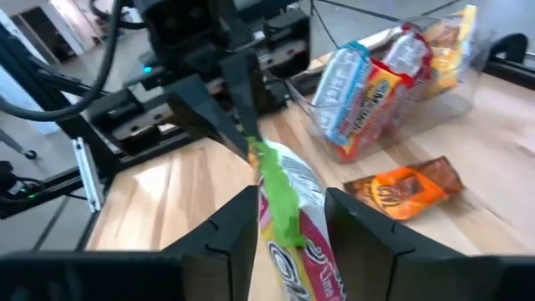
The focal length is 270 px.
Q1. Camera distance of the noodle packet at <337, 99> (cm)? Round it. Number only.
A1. 36

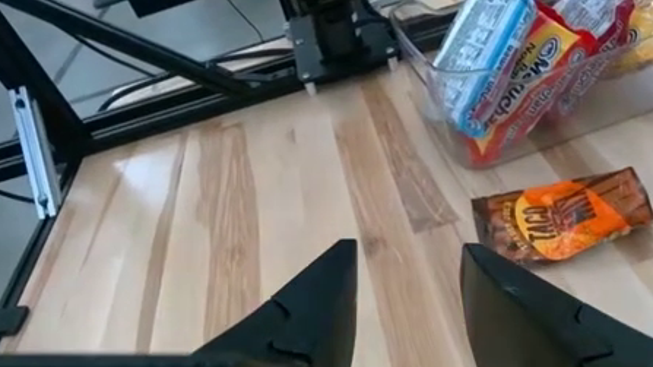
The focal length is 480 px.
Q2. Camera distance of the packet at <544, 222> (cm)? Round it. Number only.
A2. 36

